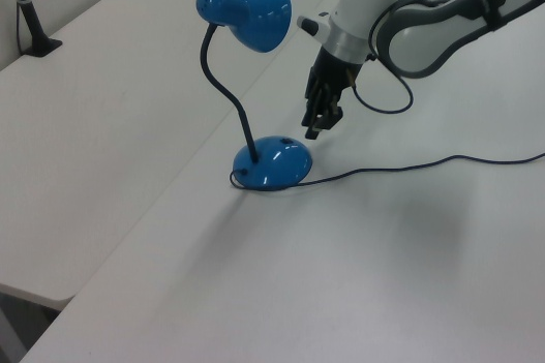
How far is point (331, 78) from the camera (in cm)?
101.1
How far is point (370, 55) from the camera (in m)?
1.00
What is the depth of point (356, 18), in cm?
94.4
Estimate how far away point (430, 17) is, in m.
0.84
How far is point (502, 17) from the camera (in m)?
0.83
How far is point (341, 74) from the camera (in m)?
1.01
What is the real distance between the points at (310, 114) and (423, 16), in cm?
33.7
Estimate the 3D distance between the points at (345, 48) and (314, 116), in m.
0.15
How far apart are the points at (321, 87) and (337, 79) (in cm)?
5.9
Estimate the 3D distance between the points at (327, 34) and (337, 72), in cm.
6.5
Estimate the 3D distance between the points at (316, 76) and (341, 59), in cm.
6.2
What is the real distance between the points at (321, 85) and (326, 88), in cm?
2.4
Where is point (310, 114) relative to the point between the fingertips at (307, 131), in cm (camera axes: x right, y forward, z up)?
0.6, -0.6, 3.1
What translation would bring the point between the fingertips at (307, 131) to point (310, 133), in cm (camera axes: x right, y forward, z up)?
0.7, -3.3, -0.3
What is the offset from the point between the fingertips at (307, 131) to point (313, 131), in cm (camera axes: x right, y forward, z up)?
1.2, -3.5, 0.1
